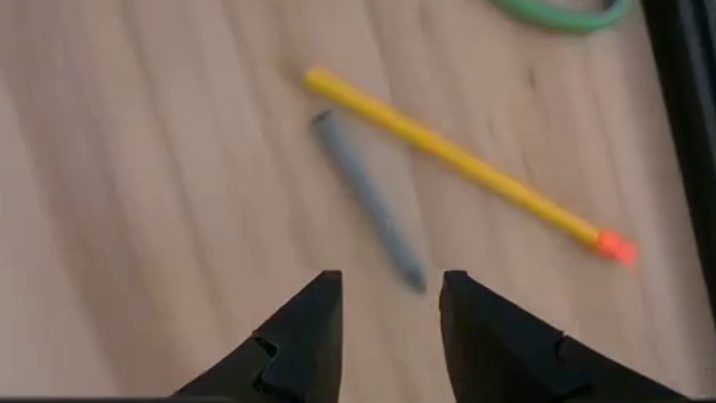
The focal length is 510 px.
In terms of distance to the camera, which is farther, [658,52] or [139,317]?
[658,52]

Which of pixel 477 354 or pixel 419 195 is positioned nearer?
pixel 477 354

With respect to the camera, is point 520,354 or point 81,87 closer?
point 520,354

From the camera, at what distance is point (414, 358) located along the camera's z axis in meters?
0.225

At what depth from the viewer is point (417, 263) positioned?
8.73 inches

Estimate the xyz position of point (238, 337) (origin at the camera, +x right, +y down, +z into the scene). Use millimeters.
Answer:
(-49, 56, 209)

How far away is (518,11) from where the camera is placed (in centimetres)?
22.7

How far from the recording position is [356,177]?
0.214 meters

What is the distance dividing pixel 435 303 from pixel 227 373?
0.173 m

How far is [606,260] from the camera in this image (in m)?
0.244

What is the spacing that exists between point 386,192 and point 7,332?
0.519ft

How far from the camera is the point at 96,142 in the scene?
0.195m

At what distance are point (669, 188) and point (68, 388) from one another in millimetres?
282

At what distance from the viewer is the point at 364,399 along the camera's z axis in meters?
0.221

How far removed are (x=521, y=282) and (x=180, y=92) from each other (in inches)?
6.68

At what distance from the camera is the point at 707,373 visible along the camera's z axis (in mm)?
259

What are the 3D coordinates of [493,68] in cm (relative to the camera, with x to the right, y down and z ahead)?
(6.0, -5.9, 22.9)

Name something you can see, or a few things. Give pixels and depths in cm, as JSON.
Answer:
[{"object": "yellow pencil", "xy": [463, 167], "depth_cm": 22.3}, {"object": "short grey stick", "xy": [370, 199], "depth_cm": 21.6}]
